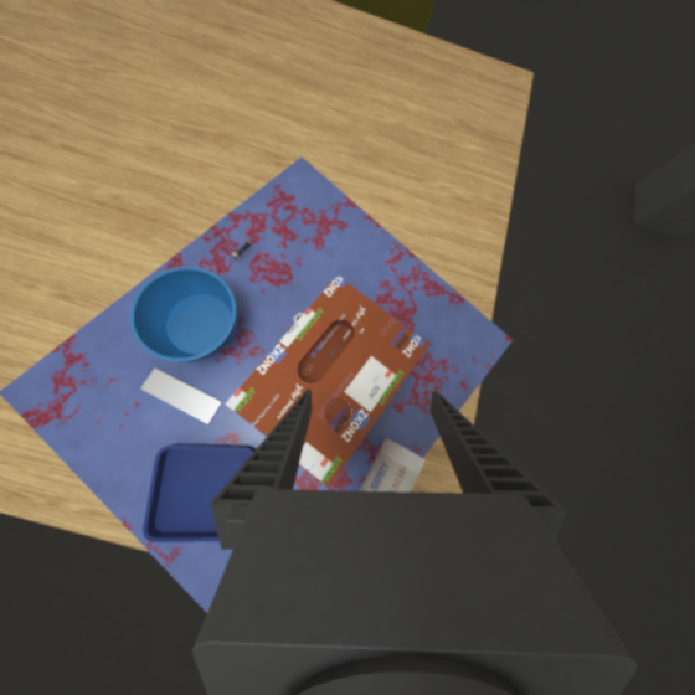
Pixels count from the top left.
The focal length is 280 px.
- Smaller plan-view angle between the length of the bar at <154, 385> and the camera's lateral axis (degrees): 27
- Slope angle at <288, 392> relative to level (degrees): 0
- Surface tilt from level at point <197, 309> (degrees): 0
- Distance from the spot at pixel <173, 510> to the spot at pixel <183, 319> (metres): 0.189
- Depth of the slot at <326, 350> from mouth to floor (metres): 0.015
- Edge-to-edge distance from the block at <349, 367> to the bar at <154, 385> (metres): 0.025
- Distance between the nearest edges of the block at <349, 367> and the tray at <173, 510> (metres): 0.027
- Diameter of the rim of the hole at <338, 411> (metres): 0.023
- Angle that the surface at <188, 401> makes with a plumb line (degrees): 90
